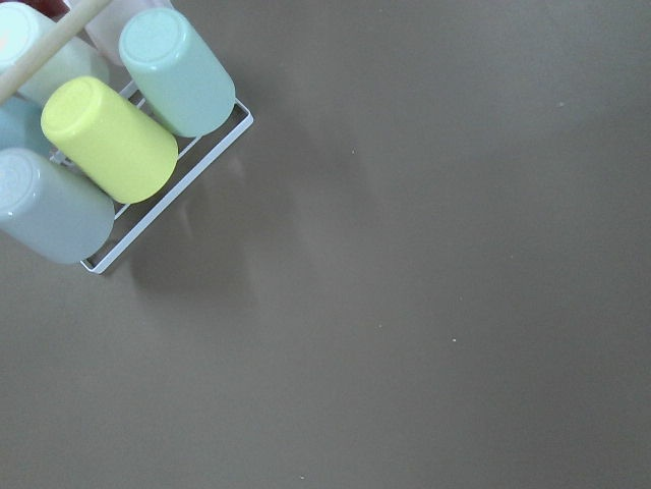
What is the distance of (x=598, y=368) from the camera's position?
414 mm

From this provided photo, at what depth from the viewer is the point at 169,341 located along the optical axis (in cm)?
45.8

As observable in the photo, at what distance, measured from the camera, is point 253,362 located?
44.5 centimetres

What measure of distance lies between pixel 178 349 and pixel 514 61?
0.445m

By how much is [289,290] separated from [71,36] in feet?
0.897

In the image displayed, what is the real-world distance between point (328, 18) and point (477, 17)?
160 mm

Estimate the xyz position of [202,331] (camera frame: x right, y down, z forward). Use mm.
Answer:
(-119, 81, 456)

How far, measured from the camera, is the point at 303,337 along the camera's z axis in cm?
44.5

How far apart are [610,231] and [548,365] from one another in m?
0.138

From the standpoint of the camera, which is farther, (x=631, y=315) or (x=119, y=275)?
(x=119, y=275)

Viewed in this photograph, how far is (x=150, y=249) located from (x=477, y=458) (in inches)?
14.40

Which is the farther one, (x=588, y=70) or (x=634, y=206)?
(x=588, y=70)

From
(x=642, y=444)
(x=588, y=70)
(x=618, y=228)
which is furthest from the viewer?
(x=588, y=70)

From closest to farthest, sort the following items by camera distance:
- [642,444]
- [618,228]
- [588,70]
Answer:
[642,444], [618,228], [588,70]

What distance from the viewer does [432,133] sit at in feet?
1.570

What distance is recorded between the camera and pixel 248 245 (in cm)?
47.2

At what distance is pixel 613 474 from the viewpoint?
15.50 inches

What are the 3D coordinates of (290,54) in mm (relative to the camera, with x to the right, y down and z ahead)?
(-39, -210, 516)

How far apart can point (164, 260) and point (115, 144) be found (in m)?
0.147

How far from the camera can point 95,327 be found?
0.468 m

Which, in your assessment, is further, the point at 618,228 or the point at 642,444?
the point at 618,228

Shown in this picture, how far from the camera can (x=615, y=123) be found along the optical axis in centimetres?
46.2

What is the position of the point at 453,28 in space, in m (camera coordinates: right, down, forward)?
(0.135, -0.233, 0.503)
